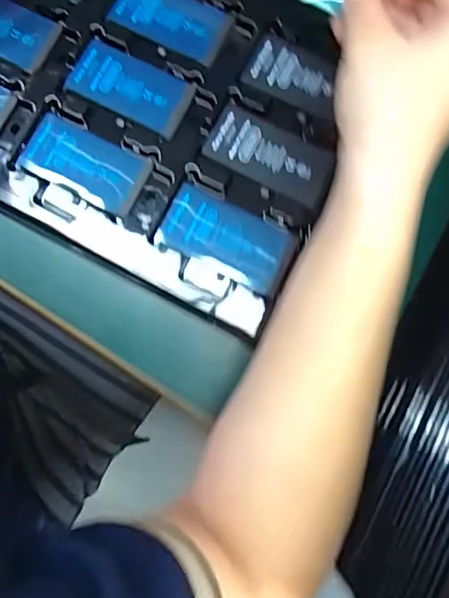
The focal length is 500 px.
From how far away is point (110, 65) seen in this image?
0.325 meters

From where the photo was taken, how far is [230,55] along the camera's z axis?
33.0 cm

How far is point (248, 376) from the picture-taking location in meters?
0.289

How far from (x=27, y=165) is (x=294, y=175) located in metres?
0.181

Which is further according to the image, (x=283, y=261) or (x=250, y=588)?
(x=283, y=261)

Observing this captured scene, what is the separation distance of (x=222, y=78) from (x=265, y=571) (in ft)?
0.928

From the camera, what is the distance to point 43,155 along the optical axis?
1.050 ft

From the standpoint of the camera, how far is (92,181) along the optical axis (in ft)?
1.069

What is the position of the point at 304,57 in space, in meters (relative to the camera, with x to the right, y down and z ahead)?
(0.057, -0.169, 0.336)

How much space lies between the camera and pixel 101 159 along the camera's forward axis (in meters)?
0.325

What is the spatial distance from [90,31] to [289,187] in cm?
17.9

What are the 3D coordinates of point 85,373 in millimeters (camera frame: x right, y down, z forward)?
(-120, 62, 436)

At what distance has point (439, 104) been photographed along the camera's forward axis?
0.746 ft

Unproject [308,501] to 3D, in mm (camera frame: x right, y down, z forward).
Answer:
(38, 92, 261)

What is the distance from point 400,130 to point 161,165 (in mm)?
153

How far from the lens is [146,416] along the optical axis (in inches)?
19.13

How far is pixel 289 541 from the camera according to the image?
0.257m

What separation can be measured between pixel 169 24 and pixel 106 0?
0.049 m

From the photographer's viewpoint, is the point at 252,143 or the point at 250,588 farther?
the point at 252,143

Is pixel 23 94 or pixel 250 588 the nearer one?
pixel 250 588

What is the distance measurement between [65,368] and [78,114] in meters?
0.215
